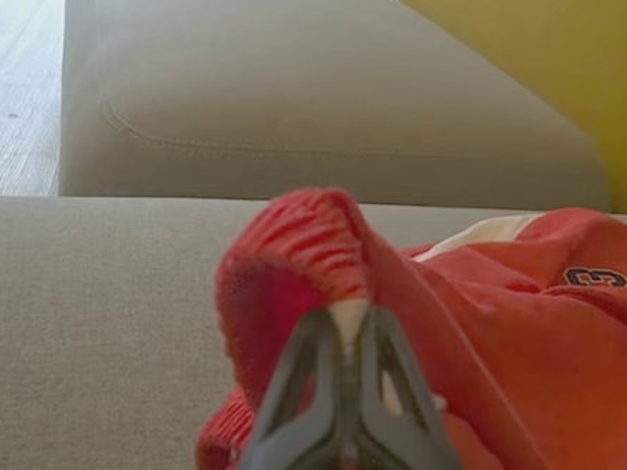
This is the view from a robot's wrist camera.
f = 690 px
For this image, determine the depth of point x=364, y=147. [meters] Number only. 0.667
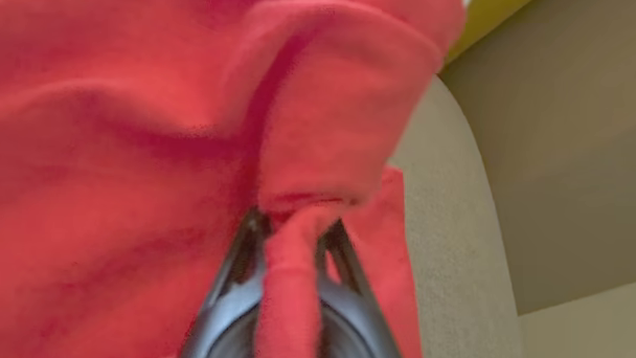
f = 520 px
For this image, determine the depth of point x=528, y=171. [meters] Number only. 0.475
